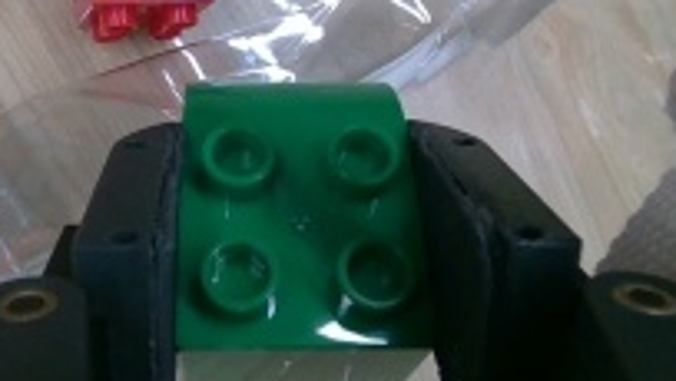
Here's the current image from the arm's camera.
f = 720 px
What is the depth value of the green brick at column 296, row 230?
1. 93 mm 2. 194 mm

1

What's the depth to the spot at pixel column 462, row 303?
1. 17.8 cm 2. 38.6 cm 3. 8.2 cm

3

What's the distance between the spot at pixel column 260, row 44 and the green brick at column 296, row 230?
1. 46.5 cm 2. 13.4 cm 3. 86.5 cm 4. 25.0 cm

2

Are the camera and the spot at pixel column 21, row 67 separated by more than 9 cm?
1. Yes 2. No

1

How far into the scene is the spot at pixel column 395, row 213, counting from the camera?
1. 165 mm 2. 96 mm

2

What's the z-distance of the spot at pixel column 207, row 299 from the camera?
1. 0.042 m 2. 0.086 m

2

